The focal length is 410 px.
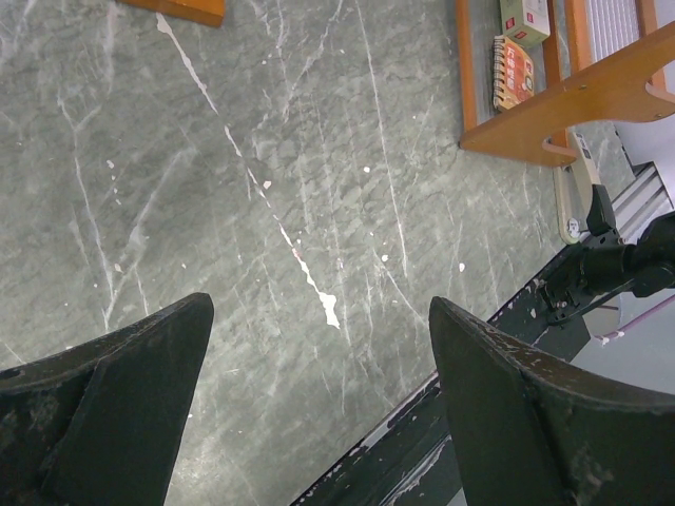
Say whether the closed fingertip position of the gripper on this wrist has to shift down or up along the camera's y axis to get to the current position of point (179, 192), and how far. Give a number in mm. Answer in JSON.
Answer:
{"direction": "up", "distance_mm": 72}

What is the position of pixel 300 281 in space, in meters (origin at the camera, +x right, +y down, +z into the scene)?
(-0.034, 0.024, 0.386)

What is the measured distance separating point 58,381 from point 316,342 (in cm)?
32.0

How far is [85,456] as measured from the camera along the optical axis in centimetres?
7.7

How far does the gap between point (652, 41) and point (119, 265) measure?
441 millimetres

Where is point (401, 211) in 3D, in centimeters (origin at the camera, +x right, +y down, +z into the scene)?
(7.0, -4.8, 44.9)

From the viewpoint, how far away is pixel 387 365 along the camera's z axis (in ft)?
1.373

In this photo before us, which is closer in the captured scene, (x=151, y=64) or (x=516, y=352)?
(x=516, y=352)

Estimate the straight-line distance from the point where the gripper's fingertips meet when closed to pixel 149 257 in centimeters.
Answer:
23.6

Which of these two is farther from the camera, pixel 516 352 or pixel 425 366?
pixel 425 366

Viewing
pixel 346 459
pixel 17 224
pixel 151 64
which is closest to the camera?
pixel 17 224

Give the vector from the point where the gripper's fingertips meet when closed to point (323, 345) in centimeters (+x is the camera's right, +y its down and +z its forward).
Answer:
(-1.4, 6.6, 24.0)

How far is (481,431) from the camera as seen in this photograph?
0.099 metres

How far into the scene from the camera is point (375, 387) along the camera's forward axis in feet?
1.344

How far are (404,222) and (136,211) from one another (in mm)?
263

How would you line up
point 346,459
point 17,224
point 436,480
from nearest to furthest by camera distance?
point 17,224 → point 346,459 → point 436,480

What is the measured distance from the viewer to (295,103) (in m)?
0.407

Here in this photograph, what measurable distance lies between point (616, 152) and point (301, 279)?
1.953ft

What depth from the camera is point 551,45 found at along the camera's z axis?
1.871 ft

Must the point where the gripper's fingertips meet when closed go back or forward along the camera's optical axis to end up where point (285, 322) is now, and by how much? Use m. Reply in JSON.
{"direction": "forward", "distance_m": 0.226}

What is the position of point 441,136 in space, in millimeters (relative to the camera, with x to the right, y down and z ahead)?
(125, -142, 490)

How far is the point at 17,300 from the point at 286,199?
0.222 meters

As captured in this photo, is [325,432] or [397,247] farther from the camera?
[397,247]

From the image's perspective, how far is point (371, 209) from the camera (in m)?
0.432

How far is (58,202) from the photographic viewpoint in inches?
12.03

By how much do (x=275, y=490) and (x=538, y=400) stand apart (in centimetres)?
34.4

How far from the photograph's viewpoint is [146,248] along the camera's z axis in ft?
1.080
